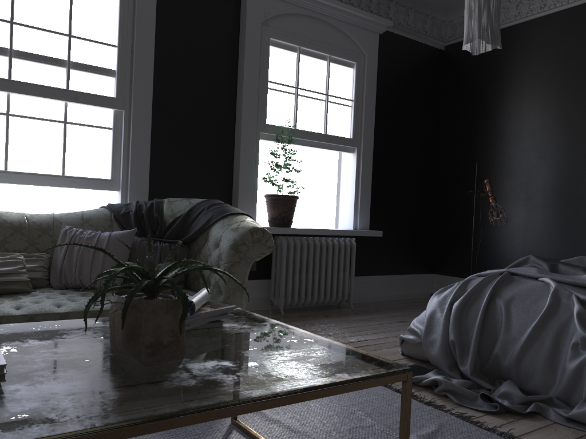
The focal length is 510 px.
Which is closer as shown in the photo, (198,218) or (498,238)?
(198,218)

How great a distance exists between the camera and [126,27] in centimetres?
449

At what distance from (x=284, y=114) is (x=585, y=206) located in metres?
3.41

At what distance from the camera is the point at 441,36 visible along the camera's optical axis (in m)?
6.97

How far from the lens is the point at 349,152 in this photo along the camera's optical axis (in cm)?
612

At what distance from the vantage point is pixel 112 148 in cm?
452

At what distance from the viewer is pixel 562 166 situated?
571 centimetres

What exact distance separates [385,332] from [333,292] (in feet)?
3.50

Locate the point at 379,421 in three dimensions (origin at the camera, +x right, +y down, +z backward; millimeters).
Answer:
(436, 967, -2552)

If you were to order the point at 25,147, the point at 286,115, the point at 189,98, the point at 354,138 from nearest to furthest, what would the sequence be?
the point at 25,147, the point at 189,98, the point at 286,115, the point at 354,138

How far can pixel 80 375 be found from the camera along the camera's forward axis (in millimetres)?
1337

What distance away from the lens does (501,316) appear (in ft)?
10.6

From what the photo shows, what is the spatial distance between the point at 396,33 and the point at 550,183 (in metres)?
2.68

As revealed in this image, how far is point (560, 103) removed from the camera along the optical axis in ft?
18.9

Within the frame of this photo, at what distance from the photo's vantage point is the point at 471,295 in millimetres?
3456

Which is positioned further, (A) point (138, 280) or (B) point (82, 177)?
(B) point (82, 177)

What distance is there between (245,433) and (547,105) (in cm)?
531

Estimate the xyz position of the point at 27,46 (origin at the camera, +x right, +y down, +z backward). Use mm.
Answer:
(-2135, -1477, -4075)

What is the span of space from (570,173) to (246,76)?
371 cm

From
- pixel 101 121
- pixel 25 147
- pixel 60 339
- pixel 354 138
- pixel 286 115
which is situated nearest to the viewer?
pixel 60 339

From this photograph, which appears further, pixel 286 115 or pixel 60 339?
pixel 286 115

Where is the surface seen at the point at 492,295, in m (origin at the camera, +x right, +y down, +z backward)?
(1.33, 0.44, -3.39)

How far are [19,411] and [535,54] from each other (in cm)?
650
